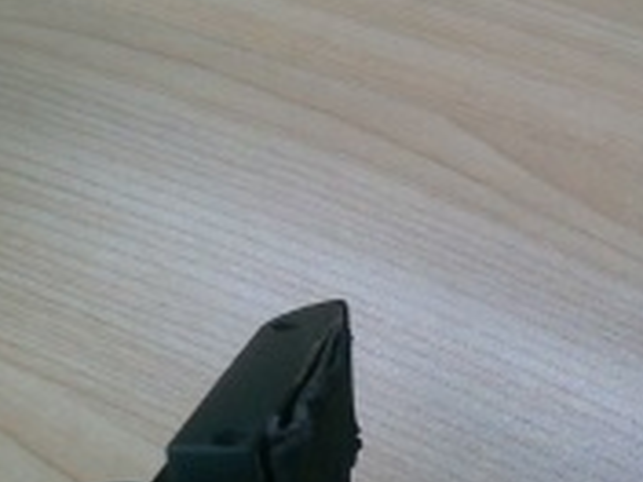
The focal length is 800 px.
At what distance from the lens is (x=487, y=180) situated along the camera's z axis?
0.18m

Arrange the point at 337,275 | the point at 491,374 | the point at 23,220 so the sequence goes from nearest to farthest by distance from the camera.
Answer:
1. the point at 491,374
2. the point at 337,275
3. the point at 23,220

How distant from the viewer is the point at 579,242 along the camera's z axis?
164 mm

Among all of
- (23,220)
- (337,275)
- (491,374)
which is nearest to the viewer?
(491,374)

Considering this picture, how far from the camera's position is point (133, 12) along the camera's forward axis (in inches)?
9.34

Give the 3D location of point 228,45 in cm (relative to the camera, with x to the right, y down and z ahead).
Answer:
(-2.3, -5.1, 22.2)

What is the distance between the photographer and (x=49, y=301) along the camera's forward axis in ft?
0.60

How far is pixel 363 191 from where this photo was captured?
0.18 m

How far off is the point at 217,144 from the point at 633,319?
10.7 centimetres

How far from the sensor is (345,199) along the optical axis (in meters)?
0.18

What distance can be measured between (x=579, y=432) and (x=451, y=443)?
2.4cm

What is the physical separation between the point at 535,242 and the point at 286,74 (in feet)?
0.27

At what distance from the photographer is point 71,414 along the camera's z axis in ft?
0.55

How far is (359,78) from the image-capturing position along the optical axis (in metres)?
0.21

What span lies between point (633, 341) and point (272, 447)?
101 mm

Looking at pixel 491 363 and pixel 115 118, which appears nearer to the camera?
pixel 491 363

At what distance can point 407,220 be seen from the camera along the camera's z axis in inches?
6.98

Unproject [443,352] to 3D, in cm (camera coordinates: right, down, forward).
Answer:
(2.5, 2.2, 15.7)

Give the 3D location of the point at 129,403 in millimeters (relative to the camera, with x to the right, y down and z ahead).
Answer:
(-36, 32, 165)

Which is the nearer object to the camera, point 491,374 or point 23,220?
point 491,374

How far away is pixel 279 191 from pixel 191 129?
3.2 centimetres

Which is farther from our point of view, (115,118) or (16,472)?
(115,118)
